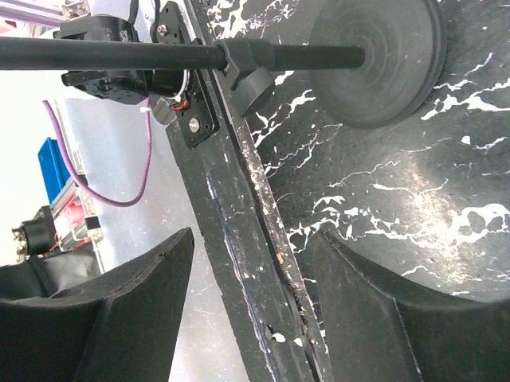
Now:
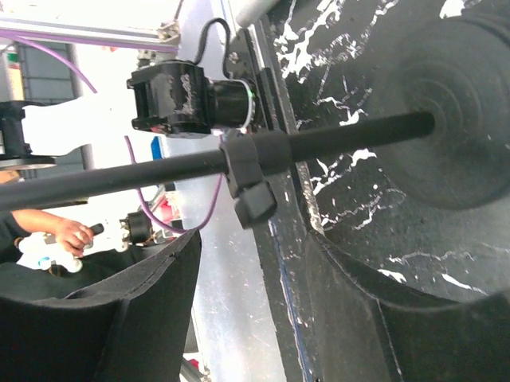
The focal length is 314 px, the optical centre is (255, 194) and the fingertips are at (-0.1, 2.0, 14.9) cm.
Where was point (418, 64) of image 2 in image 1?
[350, 10]
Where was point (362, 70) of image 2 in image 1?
[296, 28]
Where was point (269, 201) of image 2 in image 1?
[268, 81]
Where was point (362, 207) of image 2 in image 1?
[303, 147]
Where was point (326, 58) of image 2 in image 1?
[261, 21]
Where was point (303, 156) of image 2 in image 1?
[280, 64]
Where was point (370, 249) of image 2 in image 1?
[313, 182]
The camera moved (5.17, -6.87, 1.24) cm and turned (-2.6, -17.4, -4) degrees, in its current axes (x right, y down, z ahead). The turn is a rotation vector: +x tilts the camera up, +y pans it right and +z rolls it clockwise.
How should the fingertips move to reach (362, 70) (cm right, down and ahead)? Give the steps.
Same point in image 1: (296, 28)
Lens distortion: small
Without the rotation = (296, 28) rotated by (2.6, 17.4, 4) degrees = (417, -1)
Parallax in y = -1 − 70 = -71 px
Pixels from centre = -1 − 194 = -195 px
Depth = (focal length × move down − pixels from centre × move ahead) / parallax = (314 × (-6.87) − (-195) × 1.24) / (-71) = (-2157.18 − (-241.8)) / (-71) = -1915.38 / (-71) = 27.0 cm
Right of the camera ≈ 9.4 cm
Down from the camera ≈ -10.8 cm
Offset = (right, down, depth) − fingertips = (9.4, -10.8, 27.0) − (-0.1, 2.0, 14.9) = (9.5, -12.8, 12.1) cm
Between the fingers? no
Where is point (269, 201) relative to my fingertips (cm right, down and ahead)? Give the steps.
Same point in image 1: (268, 81)
Lens distortion: small
Without the rotation = (268, 81) rotated by (2.6, 17.4, 4) degrees = (378, 61)
Parallax in y = 61 − 201 = -140 px
Pixels from centre = 61 − 194 = -133 px
Depth = (focal length × move down − pixels from centre × move ahead) / parallax = (314 × (-6.87) − (-133) × 1.24) / (-140) = (-2157.18 − (-164.92)) / (-140) = -1992.26 / (-140) = 14.2 cm
Right of the camera = (x − centre x) × depth / focal length = (269 − 255) × 14.2 / 314 = 0.6 cm
Down from the camera = (y − centre y) × depth / focal length = (201 − 194) × 14.2 / 314 = 0.3 cm
Offset = (right, down, depth) − fingertips = (0.6, 0.3, 14.2) − (-0.1, 2.0, 14.9) = (0.7, -1.7, -0.7) cm
Between the fingers? maybe
